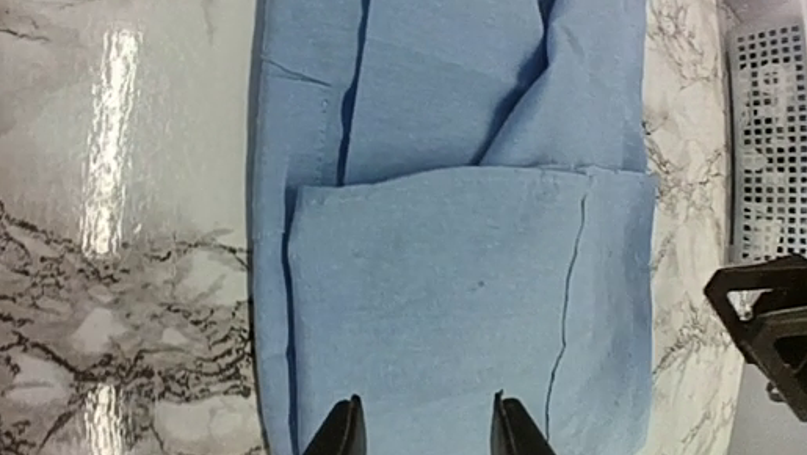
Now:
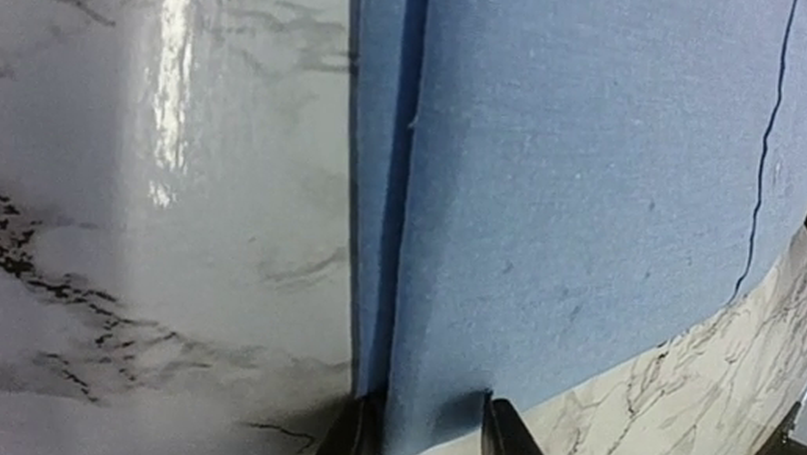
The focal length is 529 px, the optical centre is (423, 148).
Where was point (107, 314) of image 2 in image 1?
out of view
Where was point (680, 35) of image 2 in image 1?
[460, 444]
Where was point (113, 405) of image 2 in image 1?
out of view
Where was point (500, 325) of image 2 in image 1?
out of view
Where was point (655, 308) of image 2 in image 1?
out of view
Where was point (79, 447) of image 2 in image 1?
out of view
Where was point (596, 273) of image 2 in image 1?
out of view
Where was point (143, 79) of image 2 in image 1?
out of view
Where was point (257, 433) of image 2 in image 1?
out of view
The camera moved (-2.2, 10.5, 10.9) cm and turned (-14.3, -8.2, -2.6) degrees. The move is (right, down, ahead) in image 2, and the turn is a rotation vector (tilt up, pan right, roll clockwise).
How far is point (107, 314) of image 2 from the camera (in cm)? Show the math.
In image 1: out of view, so can't triangulate
Depth by eye ≈ 6.5 cm
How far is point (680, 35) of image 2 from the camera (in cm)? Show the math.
In image 1: (460, 444)
Lens distortion: too large to triangulate
Depth by eye ≈ 12.0 cm
